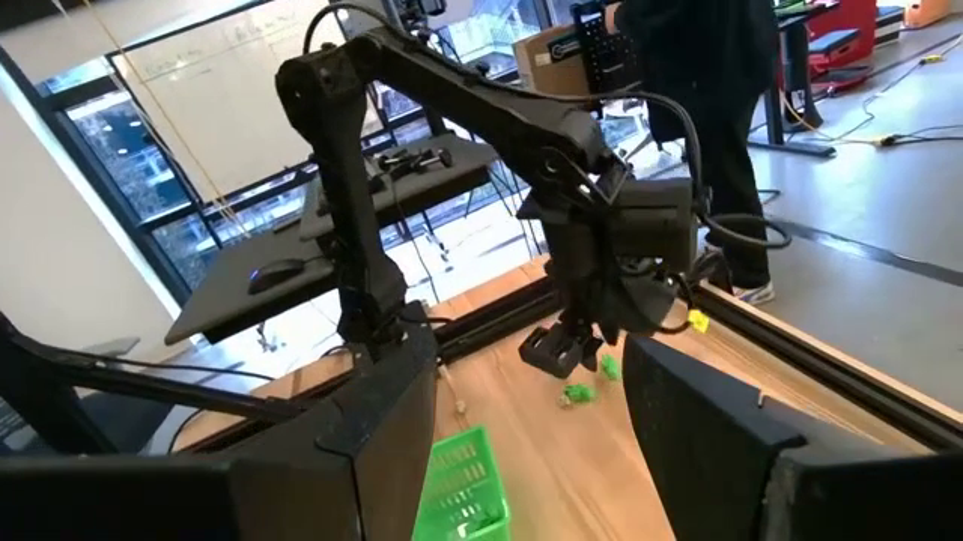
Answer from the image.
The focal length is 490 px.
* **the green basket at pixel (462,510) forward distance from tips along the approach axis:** 24 centimeters
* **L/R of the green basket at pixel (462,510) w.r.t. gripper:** left
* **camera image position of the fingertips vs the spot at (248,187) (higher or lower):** lower
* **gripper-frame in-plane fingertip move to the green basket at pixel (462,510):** left 4 centimeters, down 31 centimeters
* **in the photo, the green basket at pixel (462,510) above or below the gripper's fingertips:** below
